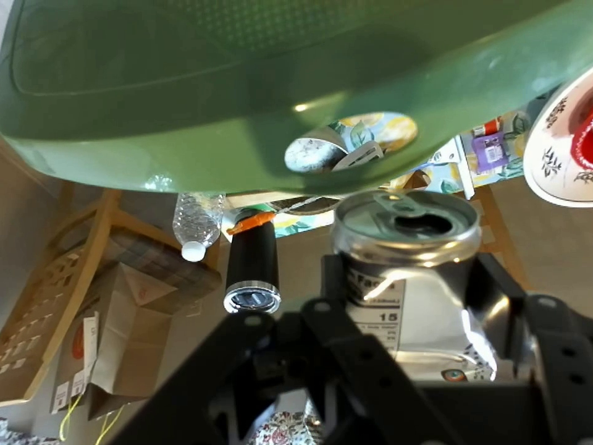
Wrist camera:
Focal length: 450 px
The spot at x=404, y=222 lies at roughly 6.3 inches from the camera.
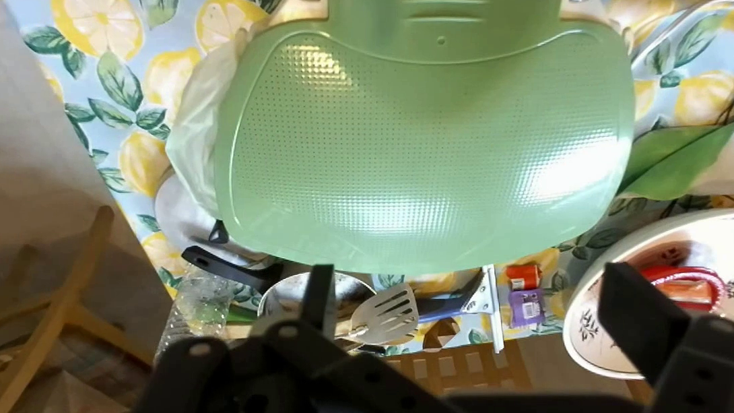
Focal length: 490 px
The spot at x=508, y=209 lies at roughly 11.3 inches from the camera.
